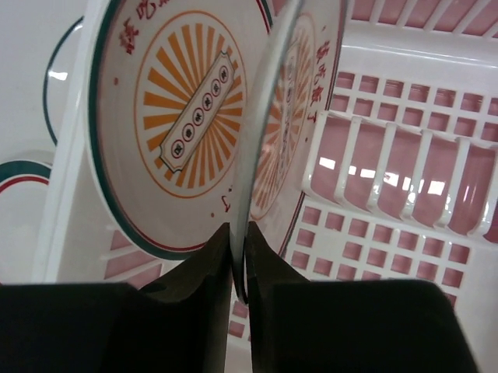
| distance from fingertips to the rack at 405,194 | 16 centimetres. |
